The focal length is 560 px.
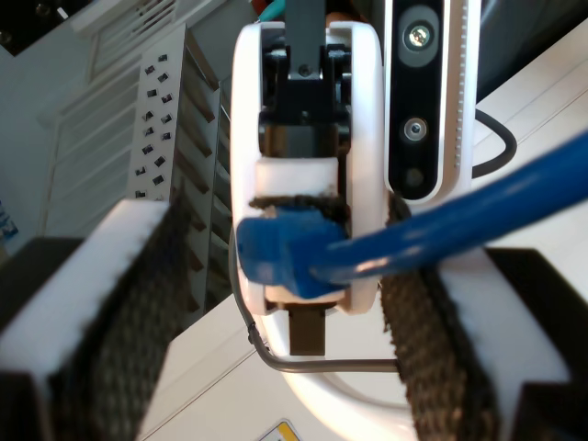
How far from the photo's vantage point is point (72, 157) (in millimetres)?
3247

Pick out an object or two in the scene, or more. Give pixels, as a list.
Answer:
- cable [442,234]

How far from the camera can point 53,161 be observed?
3251 mm

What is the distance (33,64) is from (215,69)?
1.412 metres

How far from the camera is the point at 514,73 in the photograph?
5.835ft

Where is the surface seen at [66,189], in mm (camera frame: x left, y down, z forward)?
(1318, -163, 3175)

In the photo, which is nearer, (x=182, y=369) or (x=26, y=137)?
(x=182, y=369)

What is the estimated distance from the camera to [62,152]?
3267 millimetres

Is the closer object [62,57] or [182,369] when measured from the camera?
[182,369]

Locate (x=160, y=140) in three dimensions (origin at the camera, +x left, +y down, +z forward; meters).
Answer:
(0.791, -0.443, 3.167)

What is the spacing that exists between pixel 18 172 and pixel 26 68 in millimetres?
600

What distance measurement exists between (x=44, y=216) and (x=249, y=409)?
2.082 metres

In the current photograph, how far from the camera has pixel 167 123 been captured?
10.643 ft

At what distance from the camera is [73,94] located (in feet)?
10.819

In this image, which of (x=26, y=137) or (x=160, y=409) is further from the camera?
(x=26, y=137)

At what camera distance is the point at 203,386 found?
1635 millimetres

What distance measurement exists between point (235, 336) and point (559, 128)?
3.767ft

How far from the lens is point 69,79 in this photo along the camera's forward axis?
3.282 m
